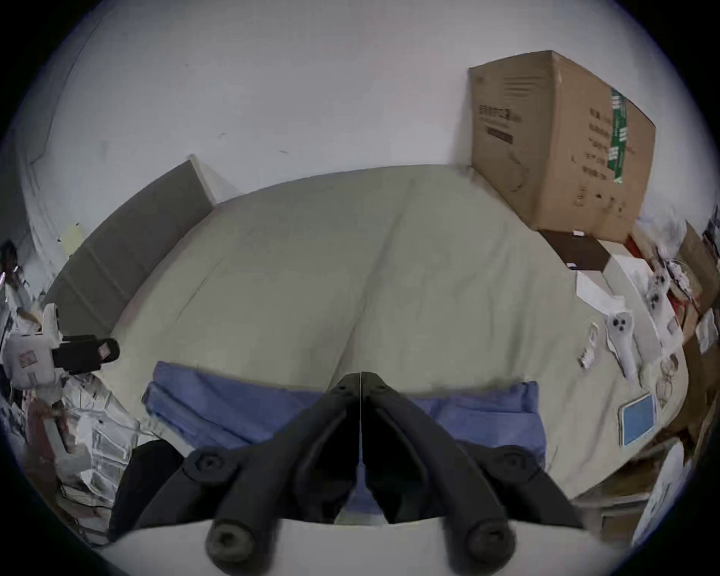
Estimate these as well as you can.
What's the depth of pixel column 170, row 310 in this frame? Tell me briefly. Roughly 46.1 cm from the viewpoint.
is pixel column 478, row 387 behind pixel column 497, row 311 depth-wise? No.
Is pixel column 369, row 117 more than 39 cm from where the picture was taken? Yes.
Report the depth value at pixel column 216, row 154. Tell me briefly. Approximately 89.7 cm.
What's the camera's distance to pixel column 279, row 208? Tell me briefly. Estimated at 75.9 cm.
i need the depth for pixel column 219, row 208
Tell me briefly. 101.8 cm from the camera.
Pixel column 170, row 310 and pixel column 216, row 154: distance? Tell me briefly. Roughly 98.1 cm.
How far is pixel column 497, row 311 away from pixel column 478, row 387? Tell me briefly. Roughly 14.0 cm in a straight line.
